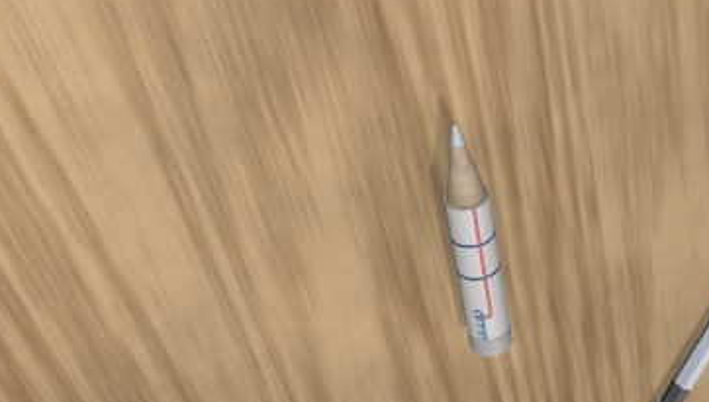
Query: Depth difference? point <525, 279> vs. point <359, 53>.
A. 11.4 cm B. 22.6 cm C. 5.7 cm
Result: C. 5.7 cm
Query: What is the Euclidean distance between the marker seen at <476, 251> and the pencil seen at <700, 355>?
A. 3.2 cm B. 11.6 cm C. 22.1 cm D. 6.1 cm
Result: B. 11.6 cm
Query: distance camera the marker seen at <476, 251>
A. 53.3 cm B. 28.5 cm
Result: B. 28.5 cm
Query: Estimate how far point <525, 279> lies from point <512, 271> in the physical scene.
Result: 0.7 cm.
Query: Please determine how far apart point <292, 0> and point <26, 65> are.
A. 2.7 cm B. 1.7 cm C. 4.3 cm D. 6.9 cm
Result: D. 6.9 cm
Query: Roughly how much farther back than point <292, 0> is the pencil seen at <700, 355>?
A. 9.7 cm B. 3.3 cm C. 1.9 cm D. 5.7 cm
Result: A. 9.7 cm
